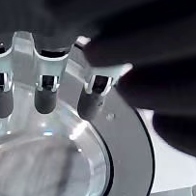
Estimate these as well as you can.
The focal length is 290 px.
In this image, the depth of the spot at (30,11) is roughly 0.08 m.
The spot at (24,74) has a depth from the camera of 0.25 m.
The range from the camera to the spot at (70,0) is 0.07 m.
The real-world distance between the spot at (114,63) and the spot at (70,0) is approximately 0.02 m.
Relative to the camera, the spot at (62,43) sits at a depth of 0.11 m.
